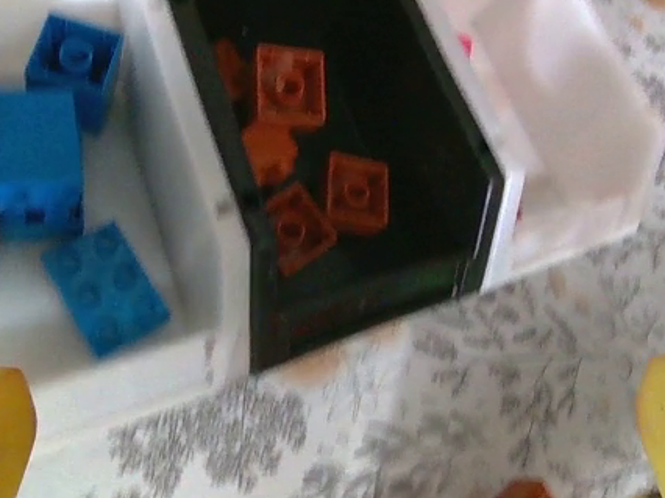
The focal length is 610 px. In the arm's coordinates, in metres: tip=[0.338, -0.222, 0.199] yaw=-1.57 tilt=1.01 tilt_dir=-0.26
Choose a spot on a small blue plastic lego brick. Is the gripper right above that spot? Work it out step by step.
Small blue plastic lego brick: at (96, 272)
Where the gripper would land: (162, 464)
Offset right in the image ≈ -0.037 m
Offset up in the image ≈ 0.068 m
Image right, in the arm's axes = (cos(yaw), sin(yaw)) = (cos(-1.57), sin(-1.57)) = (0.001, -1.000)
Image up, in the arm's axes = (-sin(yaw), cos(yaw)) = (1.000, 0.001)
Move = offset right × image right + offset up × image up = -0.037 × (0.001, -1.000) + 0.068 × (1.000, 0.001) = (0.068, 0.037) m
Goal = tip + move = (0.338, -0.222) + (0.068, 0.037) = (0.406, -0.185) m
Length of the move = √(0.068² + 0.037²) = 0.077 m
Lined up (within 0.02 m)? 0.077 ≥ 0.02, so no
